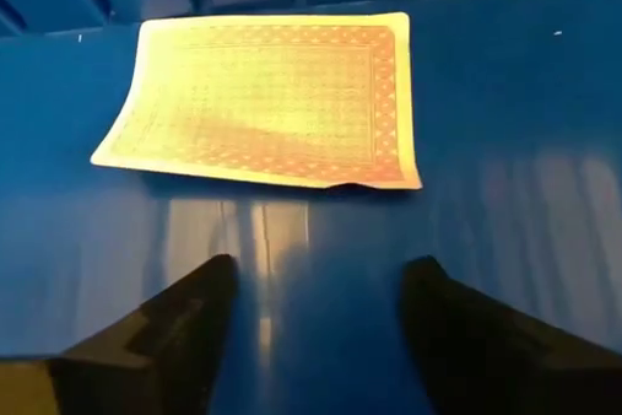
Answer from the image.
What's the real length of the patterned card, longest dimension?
8.8 cm
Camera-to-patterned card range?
12.1 cm
